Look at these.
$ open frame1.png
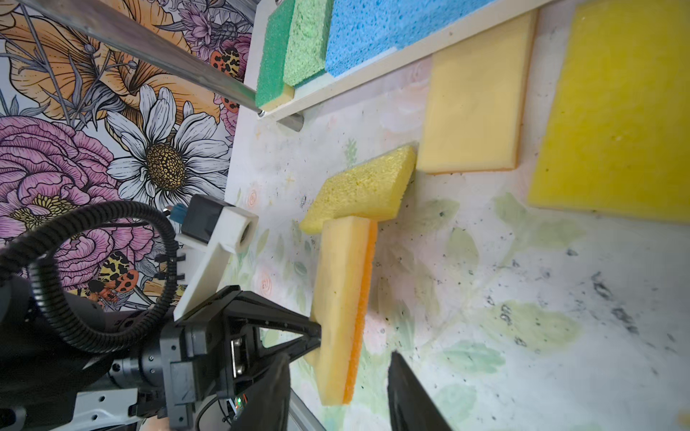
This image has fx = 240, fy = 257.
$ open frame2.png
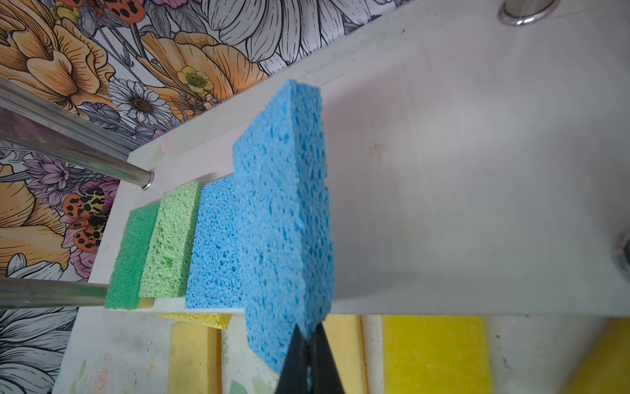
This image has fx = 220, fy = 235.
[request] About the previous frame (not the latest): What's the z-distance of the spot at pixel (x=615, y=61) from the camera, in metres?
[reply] 0.131 m
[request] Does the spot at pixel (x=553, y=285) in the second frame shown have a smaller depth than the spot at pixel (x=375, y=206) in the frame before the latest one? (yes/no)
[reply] Yes
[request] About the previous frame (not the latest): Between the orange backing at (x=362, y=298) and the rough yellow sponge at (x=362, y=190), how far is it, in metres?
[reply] 0.097 m
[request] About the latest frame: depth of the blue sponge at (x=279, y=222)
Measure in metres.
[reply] 0.095 m
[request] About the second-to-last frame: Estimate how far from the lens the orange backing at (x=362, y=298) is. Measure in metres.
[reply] 0.189 m
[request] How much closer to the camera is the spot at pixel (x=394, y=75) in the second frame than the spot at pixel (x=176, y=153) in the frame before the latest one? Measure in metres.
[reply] 0.411 m
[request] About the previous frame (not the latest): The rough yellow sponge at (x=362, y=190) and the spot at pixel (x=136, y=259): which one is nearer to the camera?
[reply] The rough yellow sponge at (x=362, y=190)
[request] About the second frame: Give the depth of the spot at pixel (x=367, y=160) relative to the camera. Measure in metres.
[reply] 0.173 m
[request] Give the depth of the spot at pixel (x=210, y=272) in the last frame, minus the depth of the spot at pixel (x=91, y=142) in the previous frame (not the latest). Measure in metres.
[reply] -0.296 m
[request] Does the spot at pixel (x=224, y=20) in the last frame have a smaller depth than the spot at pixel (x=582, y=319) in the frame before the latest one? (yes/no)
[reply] No
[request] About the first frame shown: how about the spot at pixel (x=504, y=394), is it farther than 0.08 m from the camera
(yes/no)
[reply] Yes
